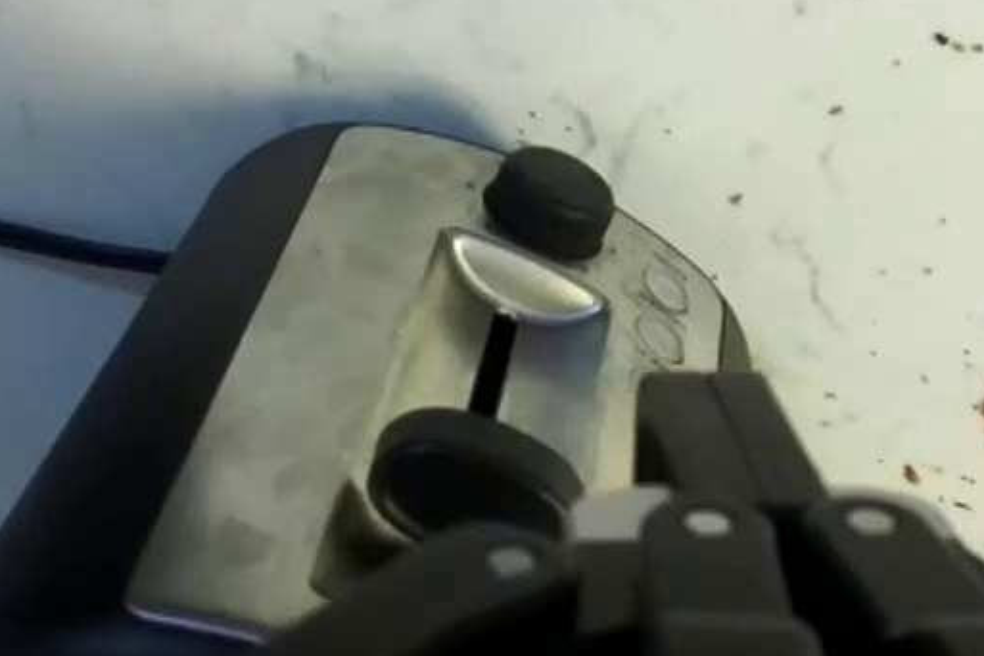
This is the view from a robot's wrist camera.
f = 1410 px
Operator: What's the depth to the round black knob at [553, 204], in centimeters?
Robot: 30.4 centimeters
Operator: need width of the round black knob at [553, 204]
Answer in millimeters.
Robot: 27 millimeters
